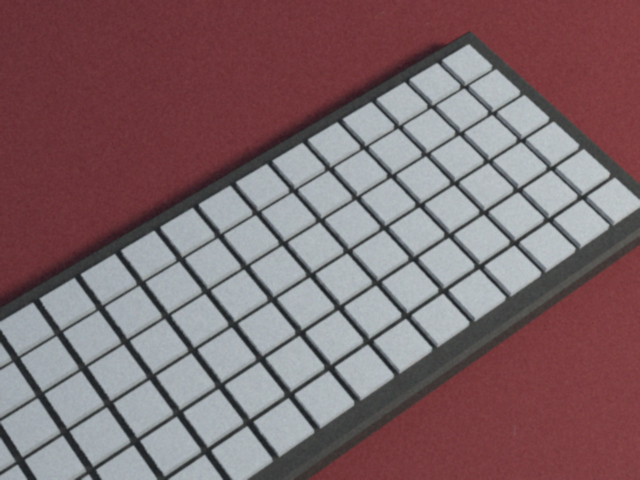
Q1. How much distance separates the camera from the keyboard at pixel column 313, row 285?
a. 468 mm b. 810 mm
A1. a

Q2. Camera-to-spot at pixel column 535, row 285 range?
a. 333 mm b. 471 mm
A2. b

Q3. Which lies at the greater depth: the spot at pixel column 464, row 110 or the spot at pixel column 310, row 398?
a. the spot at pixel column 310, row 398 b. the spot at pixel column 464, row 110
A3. b

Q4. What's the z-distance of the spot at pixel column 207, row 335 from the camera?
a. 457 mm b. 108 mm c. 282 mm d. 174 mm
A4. a

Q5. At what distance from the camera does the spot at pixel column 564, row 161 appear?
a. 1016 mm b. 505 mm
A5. b

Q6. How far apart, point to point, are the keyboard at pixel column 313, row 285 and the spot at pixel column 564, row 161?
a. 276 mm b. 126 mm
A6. b

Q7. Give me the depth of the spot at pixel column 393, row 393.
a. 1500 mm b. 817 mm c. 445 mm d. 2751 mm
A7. c

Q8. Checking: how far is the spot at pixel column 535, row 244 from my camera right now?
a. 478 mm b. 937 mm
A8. a

